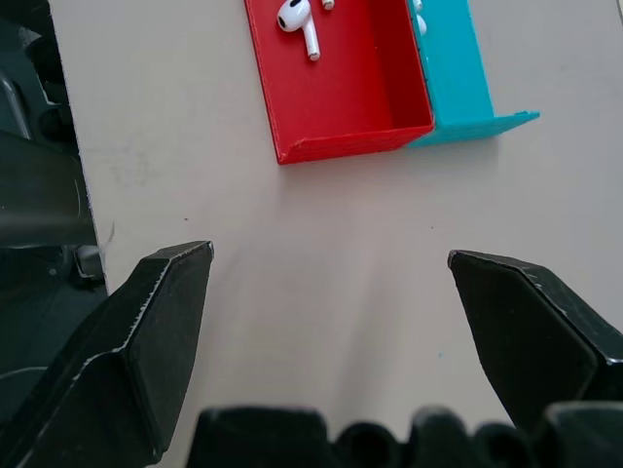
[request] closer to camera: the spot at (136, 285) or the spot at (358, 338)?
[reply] the spot at (136, 285)
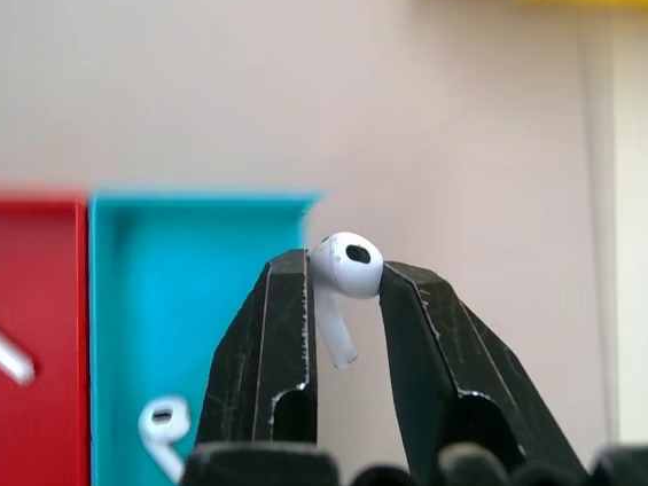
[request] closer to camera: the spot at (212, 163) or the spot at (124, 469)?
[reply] the spot at (124, 469)
